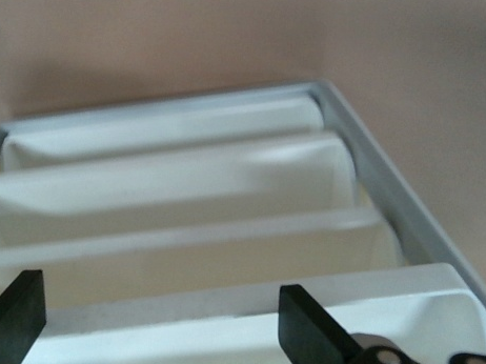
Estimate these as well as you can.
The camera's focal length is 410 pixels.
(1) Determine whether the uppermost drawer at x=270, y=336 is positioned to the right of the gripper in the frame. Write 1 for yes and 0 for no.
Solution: 1
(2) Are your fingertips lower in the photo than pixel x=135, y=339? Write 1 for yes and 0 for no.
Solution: 0
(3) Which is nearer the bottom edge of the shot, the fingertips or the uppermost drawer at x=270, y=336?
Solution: the uppermost drawer at x=270, y=336
